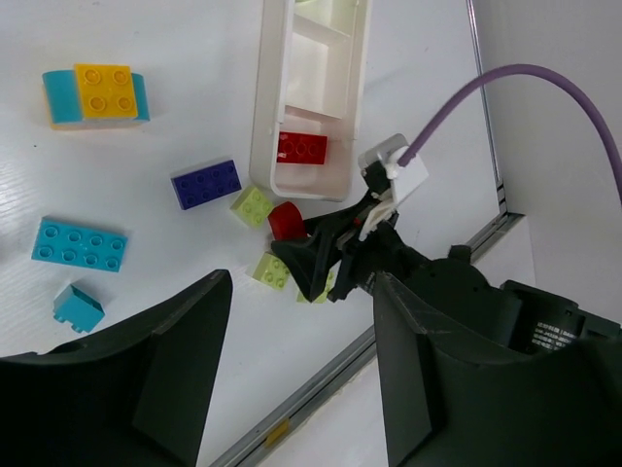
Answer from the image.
[request] In the picture, if the red lego at (x=298, y=148) slid a little to the right, would the sideways gap between the red lego at (x=298, y=148) and the cyan lego at (x=63, y=243) widen?
[reply] yes
[request] If the robot grabbed the dark purple brick at (x=208, y=184) when it meant to grab the cyan lego at (x=63, y=243), did it err to the right or left?
[reply] right
[request] If the dark purple brick at (x=208, y=184) were knocked straight sideways toward the farther of the photo's left and right edges, which edge would it head for, left or right?
[reply] right
